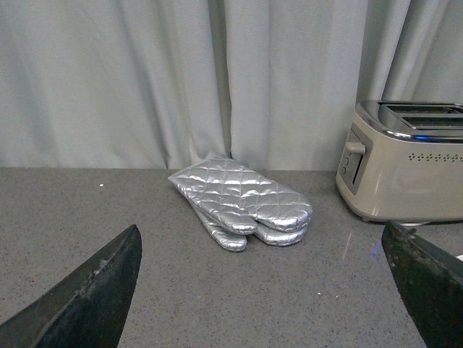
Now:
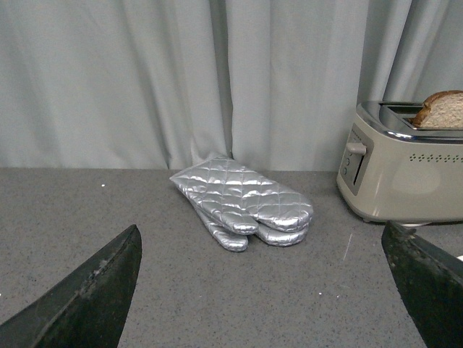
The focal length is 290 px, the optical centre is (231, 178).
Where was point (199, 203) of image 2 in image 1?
[197, 203]
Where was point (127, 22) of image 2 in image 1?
[125, 20]
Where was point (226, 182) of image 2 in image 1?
[225, 181]
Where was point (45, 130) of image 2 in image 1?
[42, 130]
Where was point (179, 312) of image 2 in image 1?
[178, 313]
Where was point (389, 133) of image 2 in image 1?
[388, 132]
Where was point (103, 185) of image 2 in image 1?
[101, 184]
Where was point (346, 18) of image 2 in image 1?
[345, 17]
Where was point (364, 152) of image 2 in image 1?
[363, 151]
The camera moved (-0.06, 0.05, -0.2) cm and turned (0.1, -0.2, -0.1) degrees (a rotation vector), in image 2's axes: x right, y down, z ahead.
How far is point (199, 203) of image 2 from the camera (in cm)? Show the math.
Match in image 1: (197, 203)
Lens distortion: small
Without the rotation = (197, 203) rotated by (-0.1, 0.2, 0.1) degrees = (198, 203)
Shift in x = 198 - 199 = -1 px, too small to triangulate
Depth ≈ 52.5 cm
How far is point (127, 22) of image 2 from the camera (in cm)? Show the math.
Match in image 1: (125, 20)
Lens distortion: small
Without the rotation = (125, 20) rotated by (-0.1, 0.2, 0.1) degrees = (127, 21)
Shift in y = 21 - 22 = -1 px, too small to triangulate
Depth ≈ 51.6 cm
